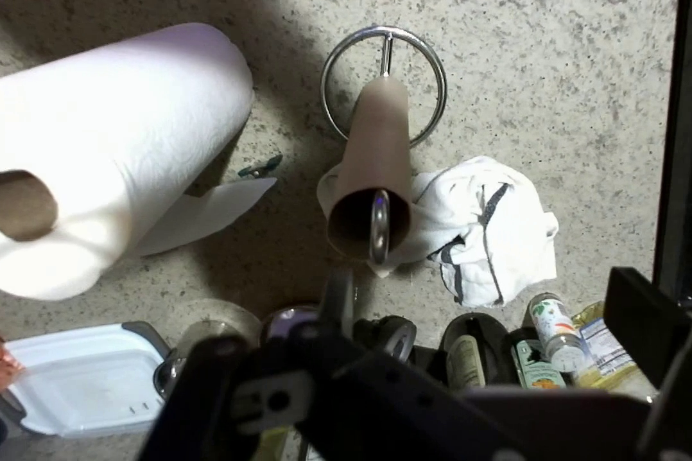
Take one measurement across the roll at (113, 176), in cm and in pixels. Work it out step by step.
Physical size ≈ 13.1 cm
Opposite edges: (76, 54), (136, 252)
Size in the image = sqrt((136 - 76)^2 + (252 - 54)^2) = 207 px
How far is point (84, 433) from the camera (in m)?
0.76
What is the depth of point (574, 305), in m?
0.65
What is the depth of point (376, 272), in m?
0.62
